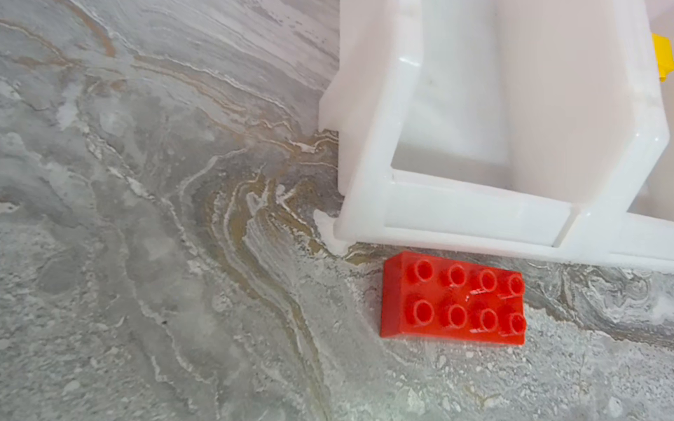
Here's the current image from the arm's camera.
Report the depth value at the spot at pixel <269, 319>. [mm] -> 187 millimeters
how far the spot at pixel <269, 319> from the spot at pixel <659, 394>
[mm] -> 230 millimeters
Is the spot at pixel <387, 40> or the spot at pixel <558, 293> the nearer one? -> the spot at pixel <387, 40>
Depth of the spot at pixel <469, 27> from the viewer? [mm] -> 264 millimeters
